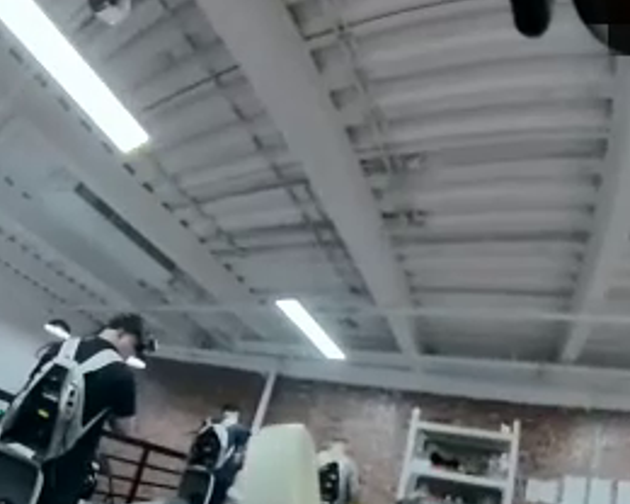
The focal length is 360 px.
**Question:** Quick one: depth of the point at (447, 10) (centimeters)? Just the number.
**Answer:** 147.6

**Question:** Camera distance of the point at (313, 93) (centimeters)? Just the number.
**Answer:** 186.0

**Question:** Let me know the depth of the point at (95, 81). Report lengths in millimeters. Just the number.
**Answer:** 1459

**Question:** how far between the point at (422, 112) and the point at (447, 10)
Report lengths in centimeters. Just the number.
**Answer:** 54.5

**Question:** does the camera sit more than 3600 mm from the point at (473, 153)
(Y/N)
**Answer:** N

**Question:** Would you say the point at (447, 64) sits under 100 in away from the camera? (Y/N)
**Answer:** Y

